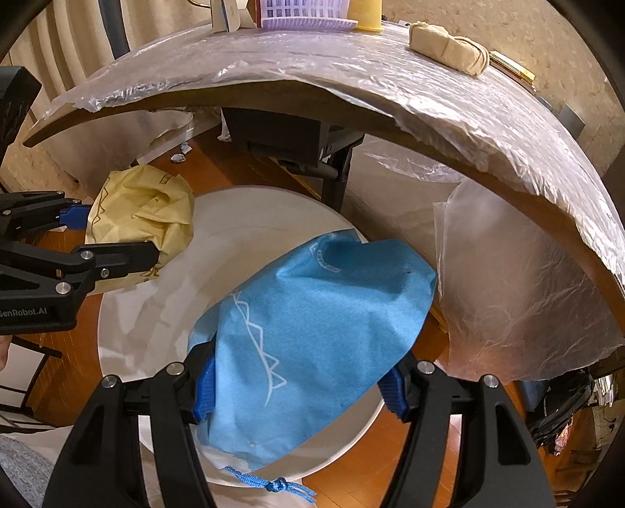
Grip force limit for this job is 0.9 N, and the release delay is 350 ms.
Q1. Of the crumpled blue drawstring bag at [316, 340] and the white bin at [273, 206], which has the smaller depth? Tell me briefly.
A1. The crumpled blue drawstring bag is closest.

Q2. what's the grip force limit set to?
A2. 0.9 N

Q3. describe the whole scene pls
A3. A wide-angle view looks down at a round white container on an orange-brown floor, with a blue cloth bag between black gripper fingers in front of it. Another black gripper is on the left by a crumpled yellow item. Behind is a table covered in clear plastic with a purple basket, a yellow object and a beige pouch on it.

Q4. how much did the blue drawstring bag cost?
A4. Can't tell from the photo.

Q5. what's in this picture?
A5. A blue drawstring bag sits between black gripper fingers over a round white container, with another gripper by a crumpled yellow item and a plastic-covered table behind.

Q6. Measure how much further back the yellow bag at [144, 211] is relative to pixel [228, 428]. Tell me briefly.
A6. Looks like 1.7 in.

